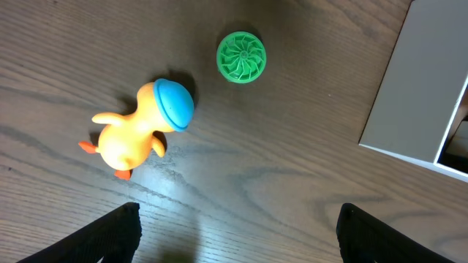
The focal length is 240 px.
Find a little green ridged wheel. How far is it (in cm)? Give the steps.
Location: (241, 55)
Edge pixels: (241, 31), (241, 82)
Size in the image = 82 - 31 = 51 px
Physical size ~ 5.1 cm
Distance = focal length * physical size / size in the image = 240 * 5.1 / 51 = 24.0 cm
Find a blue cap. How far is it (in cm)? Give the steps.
Location: (172, 97)
Edge pixels: (163, 79), (186, 126)
Size in the image = sqrt((186 - 163)**2 + (126 - 79)**2) = 52 px
Physical size ~ 4.9 cm
Distance = focal length * physical size / size in the image = 240 * 4.9 / 52 = 22.6 cm
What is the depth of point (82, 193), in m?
0.260
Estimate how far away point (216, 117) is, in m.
0.270
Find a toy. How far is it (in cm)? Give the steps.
Location: (163, 114)
Edge pixels: (100, 154), (189, 95)
Size in the image = sqrt((189 - 100)**2 + (154 - 95)**2) = 107 px
Physical size ~ 9.9 cm
Distance = focal length * physical size / size in the image = 240 * 9.9 / 107 = 22.2 cm
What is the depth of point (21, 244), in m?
0.258
